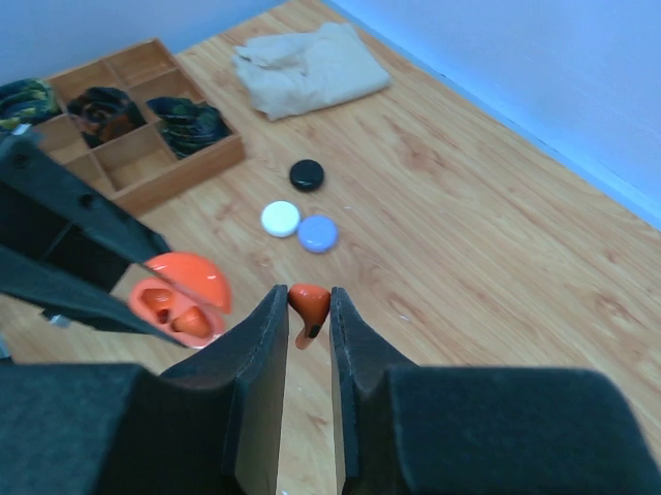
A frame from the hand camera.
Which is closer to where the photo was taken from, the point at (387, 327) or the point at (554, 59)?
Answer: The point at (387, 327).
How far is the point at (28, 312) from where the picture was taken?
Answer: 0.453 m.
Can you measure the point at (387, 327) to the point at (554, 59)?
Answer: 0.432 m.
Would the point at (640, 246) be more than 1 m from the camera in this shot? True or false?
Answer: False.
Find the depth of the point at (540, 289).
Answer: 0.490 m.
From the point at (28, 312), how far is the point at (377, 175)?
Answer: 0.462 m.
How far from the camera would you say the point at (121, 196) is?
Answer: 0.482 m.
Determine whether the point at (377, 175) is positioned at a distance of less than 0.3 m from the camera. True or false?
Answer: False.
